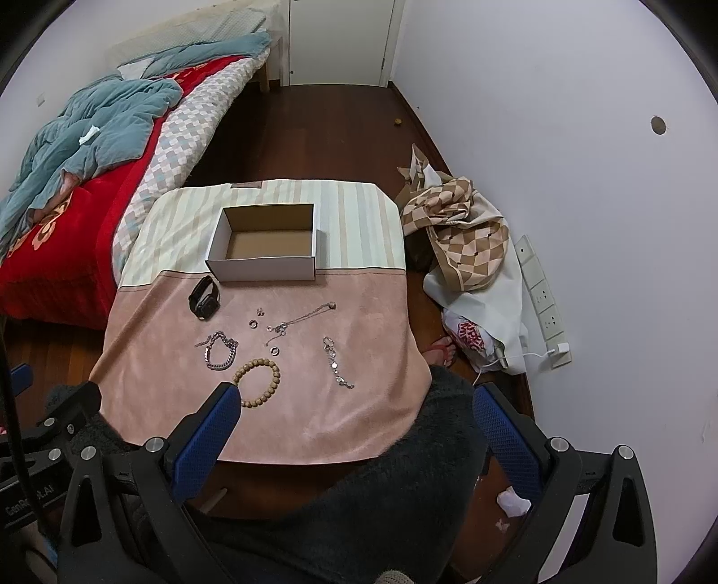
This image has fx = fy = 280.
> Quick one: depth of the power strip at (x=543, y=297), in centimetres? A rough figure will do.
73 cm.
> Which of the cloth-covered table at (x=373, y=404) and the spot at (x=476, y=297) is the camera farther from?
The spot at (x=476, y=297).
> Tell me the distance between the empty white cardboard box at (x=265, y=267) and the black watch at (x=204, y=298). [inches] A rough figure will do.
5 in.
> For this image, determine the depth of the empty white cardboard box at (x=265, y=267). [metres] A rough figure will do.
0.43 m.
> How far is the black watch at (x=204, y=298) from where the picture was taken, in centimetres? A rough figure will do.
41 cm.
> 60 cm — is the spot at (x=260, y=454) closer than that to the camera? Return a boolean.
True
